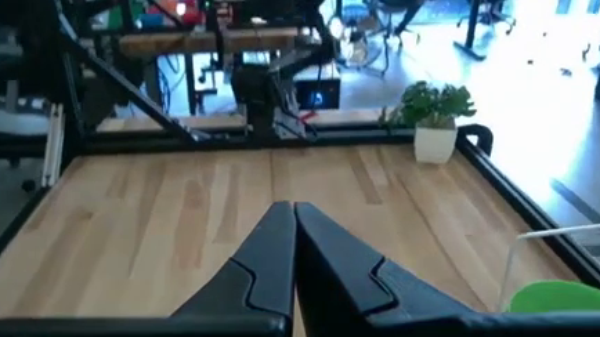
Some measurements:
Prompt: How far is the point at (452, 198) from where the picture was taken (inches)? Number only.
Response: 28.1

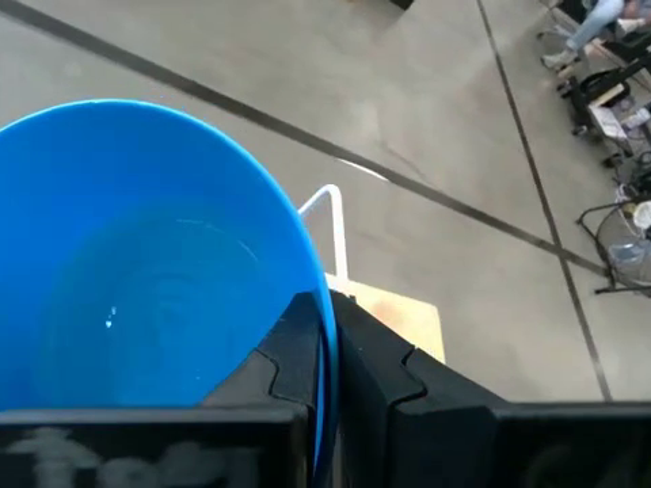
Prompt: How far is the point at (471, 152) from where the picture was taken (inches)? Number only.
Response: 98.0

